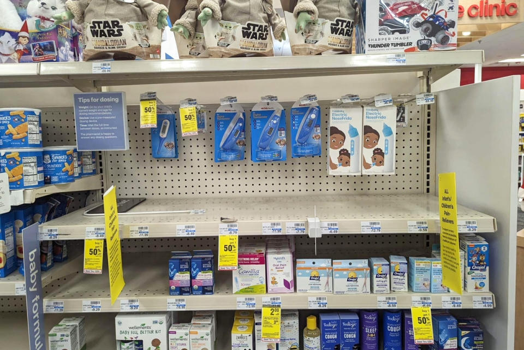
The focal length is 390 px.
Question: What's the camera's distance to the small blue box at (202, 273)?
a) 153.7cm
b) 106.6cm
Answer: b

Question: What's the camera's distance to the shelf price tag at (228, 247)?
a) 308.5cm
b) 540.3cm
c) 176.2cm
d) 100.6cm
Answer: d

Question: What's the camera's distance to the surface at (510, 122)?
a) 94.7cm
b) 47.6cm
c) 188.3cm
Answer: a

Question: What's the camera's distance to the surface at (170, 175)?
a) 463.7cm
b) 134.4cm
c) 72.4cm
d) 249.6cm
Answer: b

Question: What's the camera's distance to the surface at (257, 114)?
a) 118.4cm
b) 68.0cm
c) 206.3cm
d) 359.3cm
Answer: a

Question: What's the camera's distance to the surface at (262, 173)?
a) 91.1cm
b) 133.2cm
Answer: b

